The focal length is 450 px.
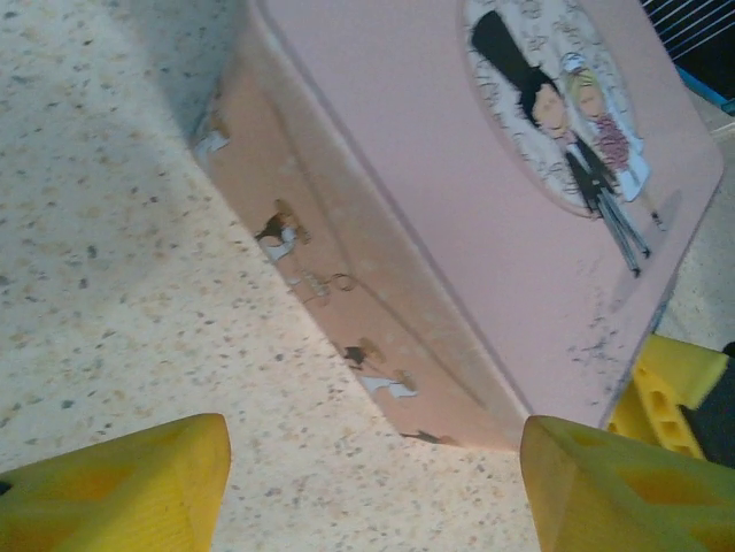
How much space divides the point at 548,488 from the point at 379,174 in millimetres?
85

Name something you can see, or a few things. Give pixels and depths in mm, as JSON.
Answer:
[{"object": "speckled bench", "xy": [103, 230], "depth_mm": 162}]

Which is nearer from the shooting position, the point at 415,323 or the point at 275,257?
the point at 415,323

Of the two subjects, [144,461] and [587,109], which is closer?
[144,461]

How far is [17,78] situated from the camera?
158 mm

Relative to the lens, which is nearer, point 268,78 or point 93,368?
point 268,78

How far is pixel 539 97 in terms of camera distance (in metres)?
0.175

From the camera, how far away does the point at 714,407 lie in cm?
18.6

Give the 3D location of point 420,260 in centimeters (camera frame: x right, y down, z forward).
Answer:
(1.5, -0.4, 12.8)

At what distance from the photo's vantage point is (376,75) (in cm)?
13.0

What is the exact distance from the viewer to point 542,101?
17.6 centimetres

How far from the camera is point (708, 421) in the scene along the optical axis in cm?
18.3

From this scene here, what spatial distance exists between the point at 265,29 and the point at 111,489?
10.7 centimetres

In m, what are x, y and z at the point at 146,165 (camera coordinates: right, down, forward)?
(-0.087, -0.043, 0.175)

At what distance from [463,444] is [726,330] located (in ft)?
1.259

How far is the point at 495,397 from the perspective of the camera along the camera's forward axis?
0.138 meters

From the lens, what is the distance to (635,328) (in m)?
0.176
